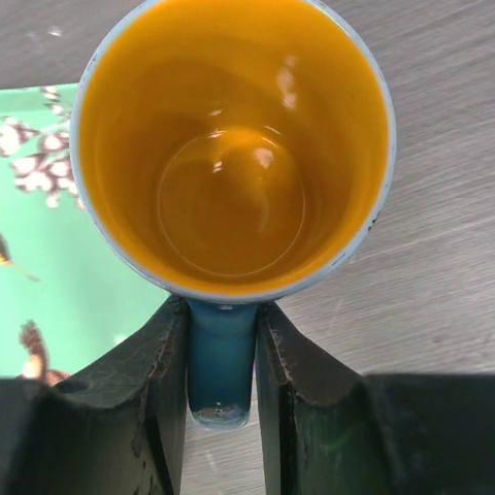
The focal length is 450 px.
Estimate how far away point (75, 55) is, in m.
0.315
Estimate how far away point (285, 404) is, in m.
0.073
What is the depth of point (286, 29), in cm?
11.7
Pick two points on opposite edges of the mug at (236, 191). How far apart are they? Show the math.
True size ≈ 7.5 cm
Edges: (116, 253), (392, 112)
Apparent size = √((392 - 116)² + (253 - 112)²) = 310 px
